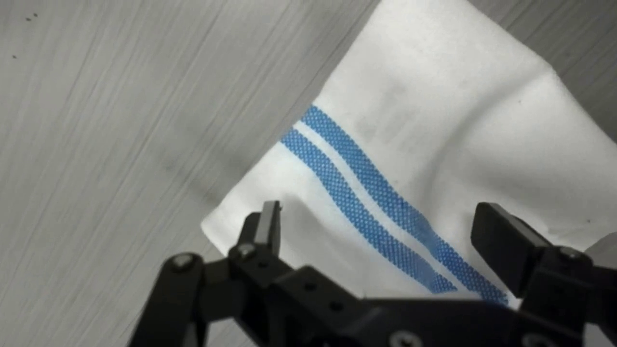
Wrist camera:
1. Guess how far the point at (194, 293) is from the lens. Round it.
0.09 meters
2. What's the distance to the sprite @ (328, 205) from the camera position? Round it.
No sprite in view, so I can't say.
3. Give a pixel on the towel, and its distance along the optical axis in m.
(434, 101), 0.15 meters
